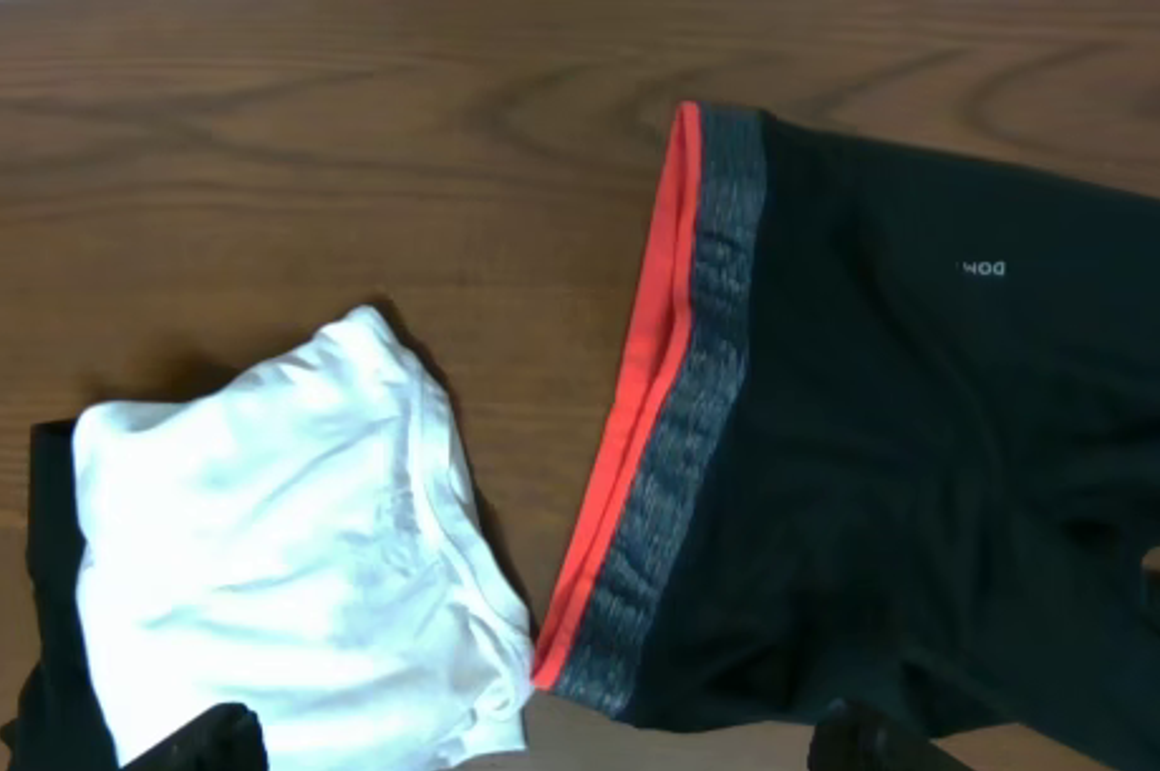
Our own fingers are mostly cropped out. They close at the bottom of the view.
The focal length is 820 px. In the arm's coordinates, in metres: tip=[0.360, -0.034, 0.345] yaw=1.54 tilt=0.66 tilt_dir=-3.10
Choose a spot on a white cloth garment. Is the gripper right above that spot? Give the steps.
White cloth garment: at (296, 593)
Spot straight below the gripper: (571, 652)
Error right in the image ≈ -0.130 m
Error up in the image ≈ 0.026 m
Image right, in the arm's axes = (cos(yaw), sin(yaw)) = (cos(1.54), sin(1.54)) = (0.031, 1.000)
Image up, in the arm's axes = (-sin(yaw), cos(yaw)) = (-1.000, 0.031)
Move = error right * image right + error up * image up = -0.130 * (0.031, 1.000) + 0.026 * (-1.000, 0.031) = (-0.030, -0.129) m
Goal = tip + move = (0.360, -0.034) + (-0.030, -0.129) = (0.330, -0.163) m
Distance to move = sqrt((-0.030)^2 + (-0.129)^2) = 0.132 m
Lined up (within 0.02 m)? 0.132 >= 0.02, so no
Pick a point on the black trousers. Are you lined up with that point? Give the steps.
Black trousers: at (979, 381)
Spot straight below the gripper: (571, 652)
Error right in the image ≈ 0.224 m
Error up in the image ≈ 0.147 m
Image right, in the arm's axes = (cos(yaw), sin(yaw)) = (cos(1.54), sin(1.54)) = (0.031, 1.000)
Image up, in the arm's axes = (-sin(yaw), cos(yaw)) = (-1.000, 0.031)
Move = error right * image right + error up * image up = 0.224 * (0.031, 1.000) + 0.147 * (-1.000, 0.031) = (-0.140, 0.229) m
Goal = tip + move = (0.360, -0.034) + (-0.140, 0.229) = (0.220, 0.195) m
Distance to move = sqrt((-0.140)^2 + 0.229^2) = 0.268 m
Lined up (within 0.02 m)? 0.268 >= 0.02, so no
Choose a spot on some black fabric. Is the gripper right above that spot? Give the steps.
Black fabric: at (61, 759)
Spot straight below the gripper: (571, 652)
Error right in the image ≈ -0.248 m
Error up in the image ≈ -0.056 m
Image right, in the arm's axes = (cos(yaw), sin(yaw)) = (cos(1.54), sin(1.54)) = (0.031, 1.000)
Image up, in the arm's axes = (-sin(yaw), cos(yaw)) = (-1.000, 0.031)
Move = error right * image right + error up * image up = -0.248 * (0.031, 1.000) + (-0.056) * (-1.000, 0.031) = (0.048, -0.250) m
Goal = tip + move = (0.360, -0.034) + (0.048, -0.250) = (0.408, -0.284) m
Distance to move = sqrt(0.048^2 + (-0.250)^2) = 0.255 m
Lined up (within 0.02 m)? 0.255 >= 0.02, so no
